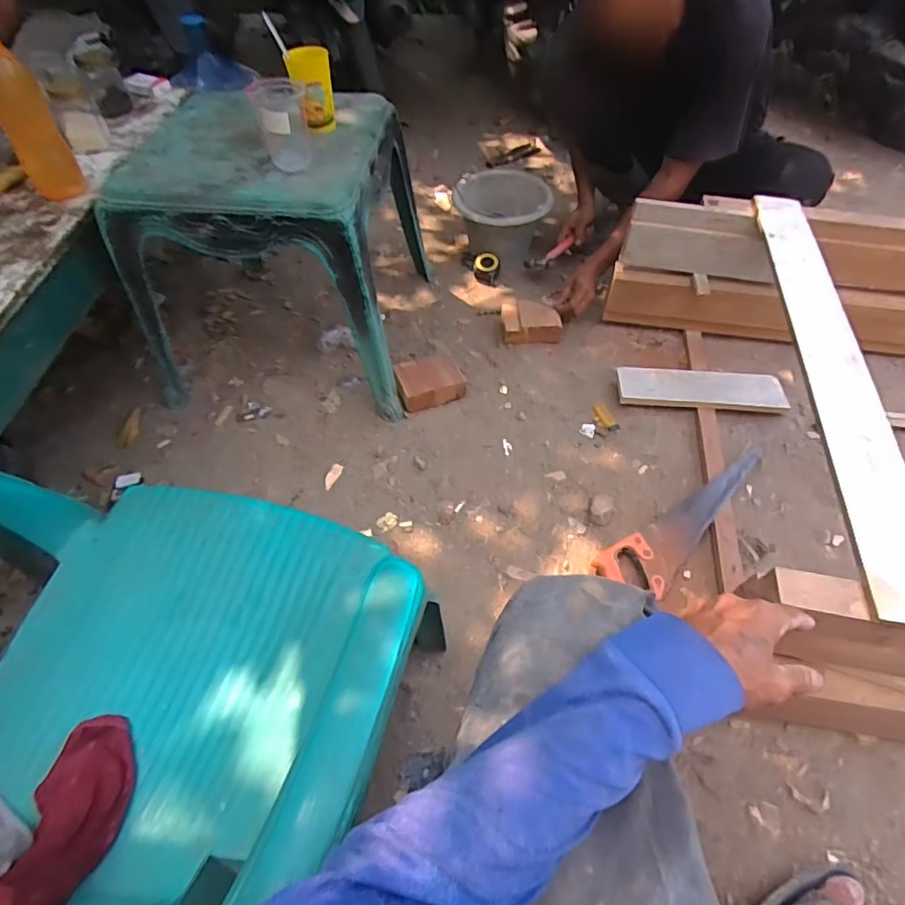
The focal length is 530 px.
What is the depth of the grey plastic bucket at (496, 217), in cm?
141.6
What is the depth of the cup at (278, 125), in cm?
83.0
